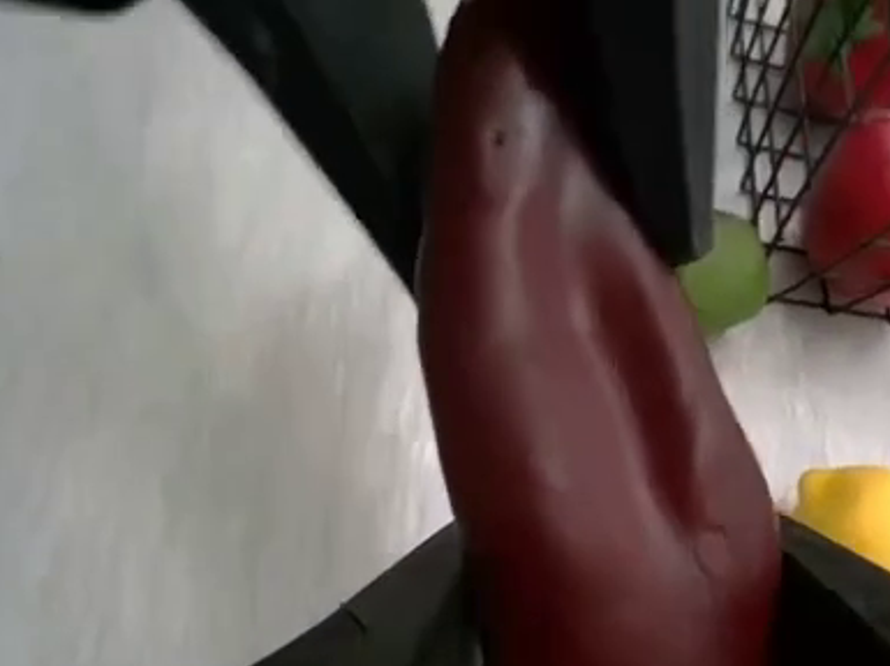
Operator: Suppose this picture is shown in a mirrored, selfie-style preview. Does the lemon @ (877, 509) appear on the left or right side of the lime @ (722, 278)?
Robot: left
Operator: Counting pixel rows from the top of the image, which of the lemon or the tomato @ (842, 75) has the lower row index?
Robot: the tomato
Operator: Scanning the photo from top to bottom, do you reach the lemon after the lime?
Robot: yes
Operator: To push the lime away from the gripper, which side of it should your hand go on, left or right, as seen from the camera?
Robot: left
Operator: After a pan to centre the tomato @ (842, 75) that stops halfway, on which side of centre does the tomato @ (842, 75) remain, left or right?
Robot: right
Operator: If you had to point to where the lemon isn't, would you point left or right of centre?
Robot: left
